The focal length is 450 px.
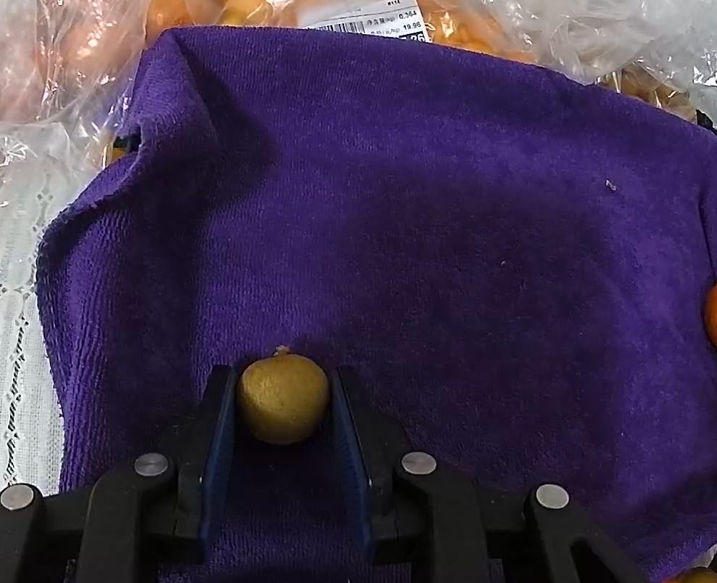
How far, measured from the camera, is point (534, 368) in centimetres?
15.1

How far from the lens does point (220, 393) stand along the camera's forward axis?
0.102 metres

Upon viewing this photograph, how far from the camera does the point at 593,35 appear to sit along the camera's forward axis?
0.189 meters

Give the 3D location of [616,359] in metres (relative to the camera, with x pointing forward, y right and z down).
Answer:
(0.160, 0.107, 0.028)

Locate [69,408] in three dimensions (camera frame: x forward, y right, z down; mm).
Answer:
(86, -66, 29)

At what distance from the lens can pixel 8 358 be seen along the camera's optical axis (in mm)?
115

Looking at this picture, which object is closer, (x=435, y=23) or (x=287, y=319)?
(x=287, y=319)

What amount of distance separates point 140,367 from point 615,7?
0.925 feet

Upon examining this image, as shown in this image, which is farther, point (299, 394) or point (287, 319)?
point (287, 319)

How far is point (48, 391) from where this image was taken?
0.377 feet

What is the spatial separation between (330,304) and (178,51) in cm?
10.6

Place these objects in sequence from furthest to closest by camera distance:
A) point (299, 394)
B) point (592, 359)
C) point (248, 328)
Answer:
point (592, 359), point (248, 328), point (299, 394)

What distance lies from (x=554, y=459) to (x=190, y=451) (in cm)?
12.1

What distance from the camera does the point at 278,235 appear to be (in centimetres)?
15.1

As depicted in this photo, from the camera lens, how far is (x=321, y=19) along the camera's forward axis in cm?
16.6

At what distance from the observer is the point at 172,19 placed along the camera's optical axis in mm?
145

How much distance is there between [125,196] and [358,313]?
0.080 metres

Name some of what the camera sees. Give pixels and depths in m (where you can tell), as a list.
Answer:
- clear plastic bags [14, 2]
- yellow-green fruit [284, 398]: 0.110 m
